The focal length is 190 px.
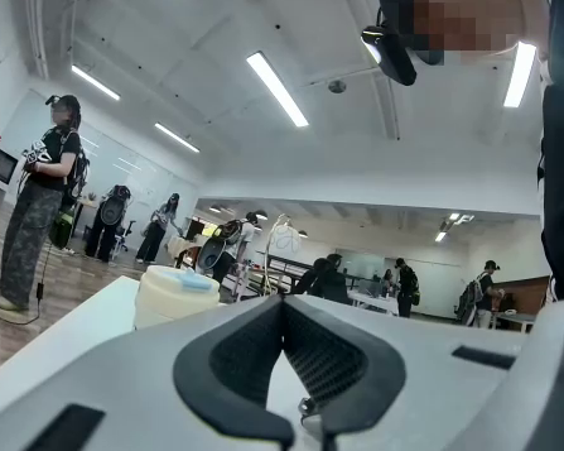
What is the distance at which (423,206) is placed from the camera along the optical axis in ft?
7.871

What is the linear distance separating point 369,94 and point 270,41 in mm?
1606

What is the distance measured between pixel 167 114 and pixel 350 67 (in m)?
4.326

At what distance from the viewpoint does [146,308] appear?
0.528 feet

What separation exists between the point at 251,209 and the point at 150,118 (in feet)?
12.947

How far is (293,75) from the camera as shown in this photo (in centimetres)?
237.8

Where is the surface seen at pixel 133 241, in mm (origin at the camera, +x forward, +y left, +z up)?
(4067, 3726, -496)

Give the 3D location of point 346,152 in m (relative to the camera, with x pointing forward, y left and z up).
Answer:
(3.259, -1.208, 1.349)

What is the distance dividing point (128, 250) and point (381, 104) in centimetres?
593.8

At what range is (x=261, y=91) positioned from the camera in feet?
9.395

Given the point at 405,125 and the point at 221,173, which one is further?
the point at 221,173

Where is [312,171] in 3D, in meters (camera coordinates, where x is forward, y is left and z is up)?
(3.592, -0.599, 1.064)

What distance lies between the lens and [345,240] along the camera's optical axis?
521.6 centimetres

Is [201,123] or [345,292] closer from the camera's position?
[345,292]

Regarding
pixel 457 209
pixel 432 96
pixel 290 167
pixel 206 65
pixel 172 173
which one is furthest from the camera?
pixel 172 173

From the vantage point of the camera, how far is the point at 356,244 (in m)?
5.068

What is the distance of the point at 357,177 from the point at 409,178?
849mm

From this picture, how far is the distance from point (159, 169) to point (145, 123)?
1.281 metres

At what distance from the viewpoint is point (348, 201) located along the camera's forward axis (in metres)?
3.058

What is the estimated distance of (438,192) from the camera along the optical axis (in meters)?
2.293

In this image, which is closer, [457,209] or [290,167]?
[457,209]

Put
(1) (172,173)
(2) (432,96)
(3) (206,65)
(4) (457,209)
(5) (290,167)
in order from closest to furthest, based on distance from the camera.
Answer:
1. (2) (432,96)
2. (4) (457,209)
3. (3) (206,65)
4. (5) (290,167)
5. (1) (172,173)

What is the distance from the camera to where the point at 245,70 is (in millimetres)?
2458
